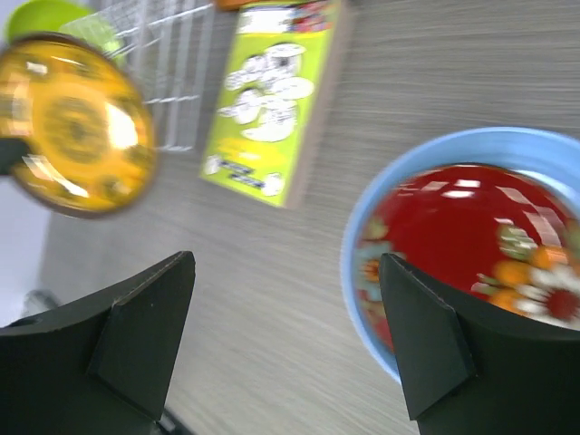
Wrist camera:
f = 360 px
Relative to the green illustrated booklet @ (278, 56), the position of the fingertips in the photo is lower.
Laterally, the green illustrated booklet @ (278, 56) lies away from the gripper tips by 0.4 inches left.
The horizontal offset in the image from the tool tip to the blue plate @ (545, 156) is 6.5 inches right.
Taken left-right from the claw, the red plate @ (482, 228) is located 5.3 inches right.
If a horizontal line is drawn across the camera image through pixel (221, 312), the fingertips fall above it.
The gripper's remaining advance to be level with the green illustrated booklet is 10.4 inches.
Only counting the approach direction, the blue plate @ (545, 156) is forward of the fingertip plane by 3.6 inches.
